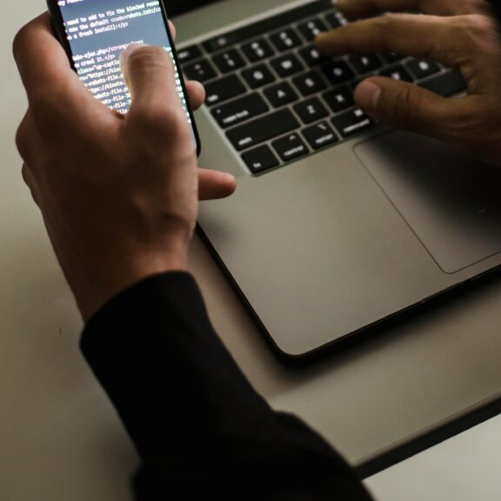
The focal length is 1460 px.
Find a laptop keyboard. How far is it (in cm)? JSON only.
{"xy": [297, 81], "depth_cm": 89.8}
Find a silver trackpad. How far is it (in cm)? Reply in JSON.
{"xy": [455, 197], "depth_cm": 83.2}
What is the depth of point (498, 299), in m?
0.795
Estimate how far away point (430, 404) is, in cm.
75.1
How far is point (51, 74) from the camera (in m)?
0.740
